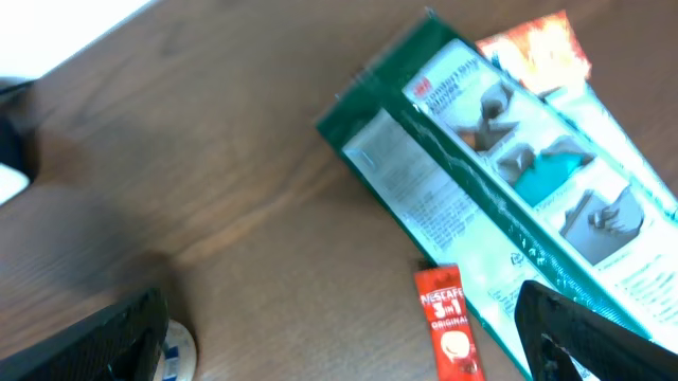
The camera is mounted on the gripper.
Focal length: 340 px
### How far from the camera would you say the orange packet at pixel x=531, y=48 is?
255 mm

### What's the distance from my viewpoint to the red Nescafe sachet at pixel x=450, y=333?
231 mm

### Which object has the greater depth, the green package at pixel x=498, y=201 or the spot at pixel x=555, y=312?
The green package at pixel x=498, y=201

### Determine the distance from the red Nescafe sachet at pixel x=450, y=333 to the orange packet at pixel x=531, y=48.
216 mm

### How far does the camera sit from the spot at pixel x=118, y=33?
435 mm

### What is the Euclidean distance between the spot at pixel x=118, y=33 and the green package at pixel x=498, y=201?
485 mm

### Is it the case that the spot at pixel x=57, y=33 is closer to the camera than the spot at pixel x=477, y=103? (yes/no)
No

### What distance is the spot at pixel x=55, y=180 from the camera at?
387 mm

